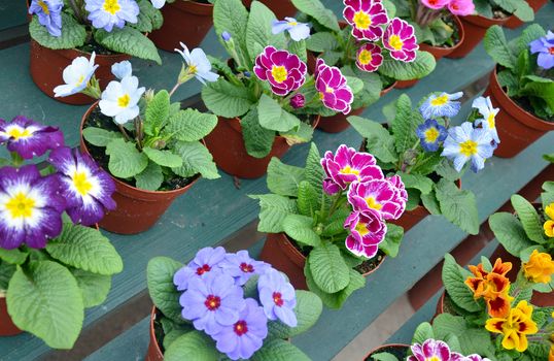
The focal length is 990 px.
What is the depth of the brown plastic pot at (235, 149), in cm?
73.6
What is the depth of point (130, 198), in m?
0.663
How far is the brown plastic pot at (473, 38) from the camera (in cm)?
94.2
